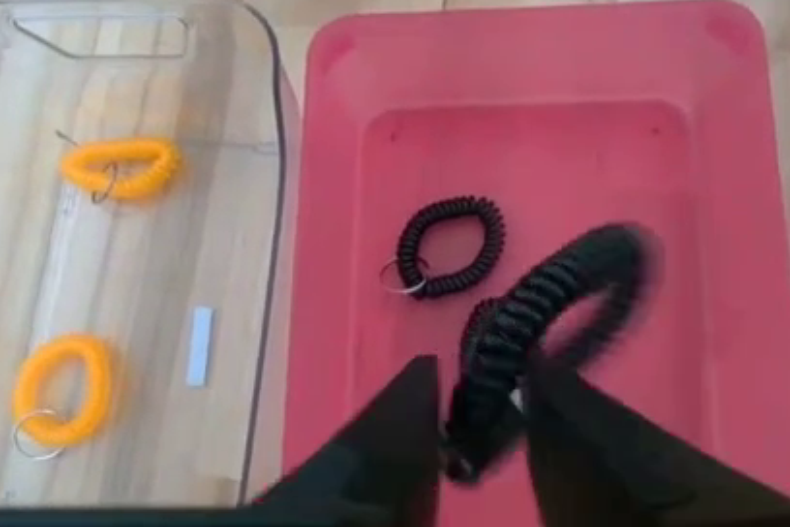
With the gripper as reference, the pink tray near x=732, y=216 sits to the right.
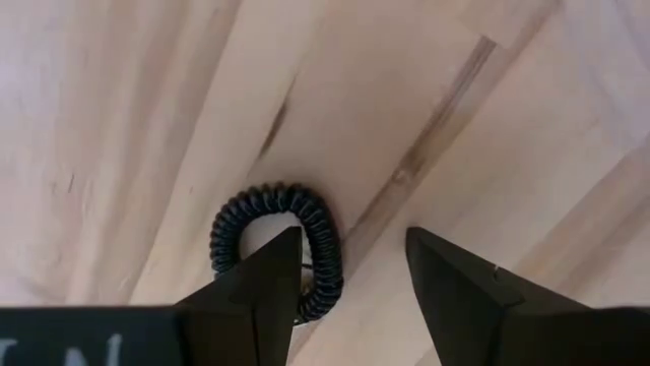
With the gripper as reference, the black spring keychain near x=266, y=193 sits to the left.
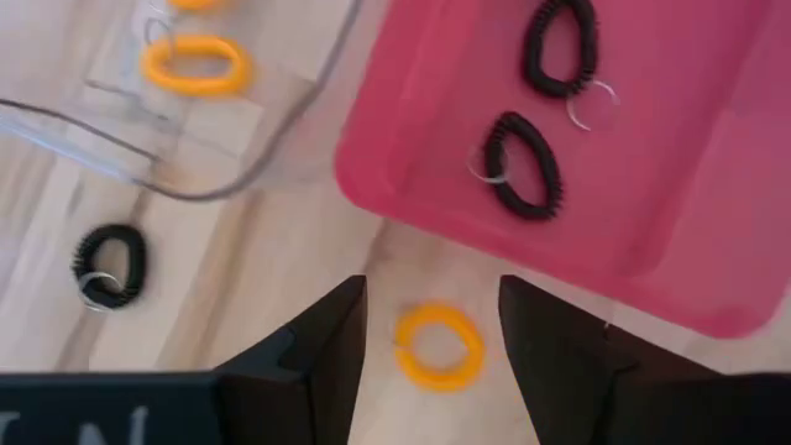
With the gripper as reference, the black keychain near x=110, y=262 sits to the left.
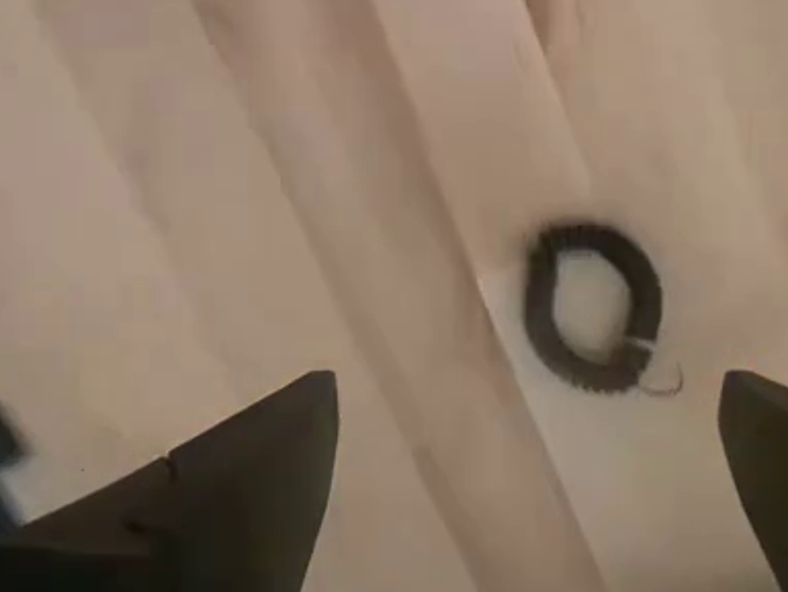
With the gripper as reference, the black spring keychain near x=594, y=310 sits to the right.
